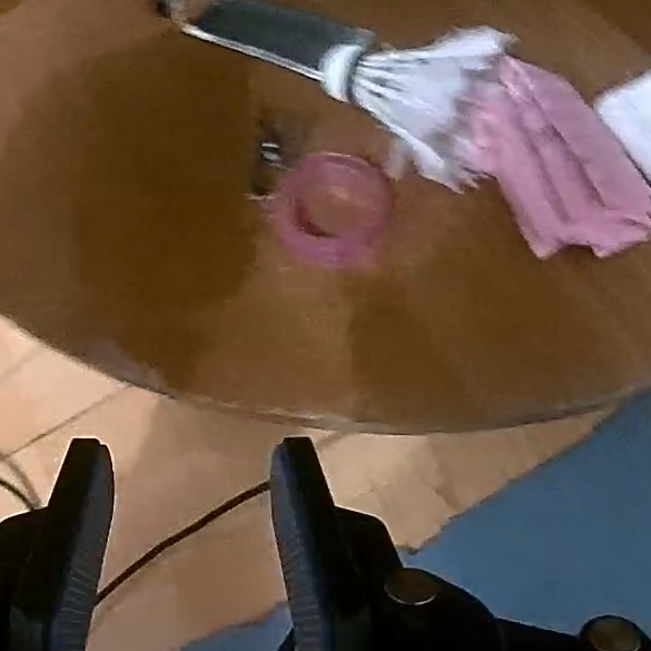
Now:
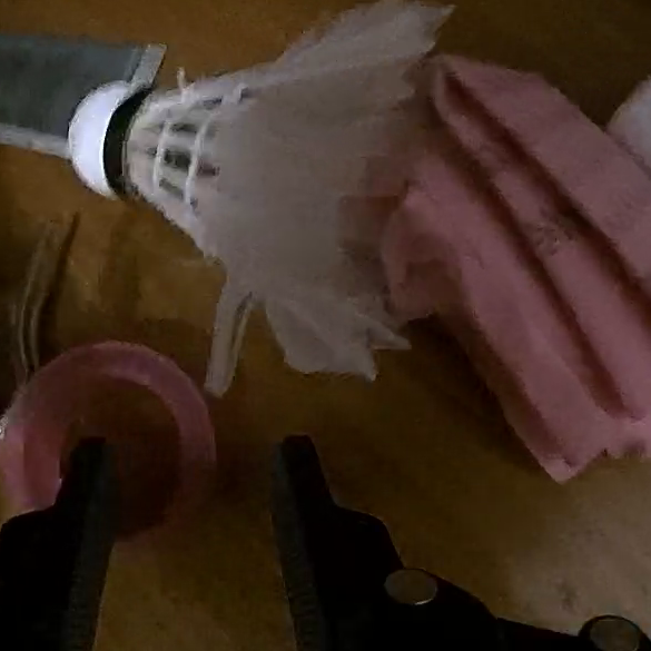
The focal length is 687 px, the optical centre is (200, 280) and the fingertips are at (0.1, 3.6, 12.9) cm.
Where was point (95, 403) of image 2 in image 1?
[327, 183]
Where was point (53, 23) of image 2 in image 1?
[305, 3]
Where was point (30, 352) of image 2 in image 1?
[291, 162]
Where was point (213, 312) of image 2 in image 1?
[392, 153]
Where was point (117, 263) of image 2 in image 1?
[344, 126]
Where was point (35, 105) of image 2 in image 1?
[298, 48]
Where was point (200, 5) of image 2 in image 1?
[392, 9]
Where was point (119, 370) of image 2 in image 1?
[343, 168]
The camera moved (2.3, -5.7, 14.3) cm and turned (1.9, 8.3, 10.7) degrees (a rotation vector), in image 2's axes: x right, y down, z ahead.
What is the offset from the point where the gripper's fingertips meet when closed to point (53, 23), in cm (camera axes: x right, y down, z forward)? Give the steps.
Match in image 1: (305, 3)
Lens distortion: too large to triangulate
Depth ≈ 19.2 cm
Right of the camera ≈ -4.4 cm
Down from the camera ≈ -7.7 cm
Offset = (right, down, depth) − fingertips = (-4.4, -7.7, 19.2) − (0.1, 3.6, 12.9) = (-4.5, -11.3, 6.3) cm
Between the fingers? no
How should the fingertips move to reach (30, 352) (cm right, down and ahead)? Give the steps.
Match in image 1: (291, 162)
Lens distortion: small
Corrected for the turn = (291, 162) rotated by (-1.9, -8.3, -10.7) degrees = (170, 180)
Disparity in y = 180 − 352 = -172 px
Pixels from centre = 180 − 280 = -100 px
Depth = (focal length × move down − pixels from centre × move ahead) / disparity = (687 × (-5.7) − (-100) × 14.3) / (-172) = (-3915.9 − (-1430)) / (-172) = -2485.9 / (-172) = 14.5 cm
Right of the camera = (x − centre x) × depth / focal length = (30 − 200) × 14.5 / 687 = -3.6 cm
Down from the camera = (y − centre y) × depth / focal length = (352 − 280) × 14.5 / 687 = 1.5 cm
Offset = (right, down, depth) − fingertips = (-3.6, 1.5, 14.5) − (0.1, 3.6, 12.9) = (-3.7, -2.1, 1.6) cm
Between the fingers? no
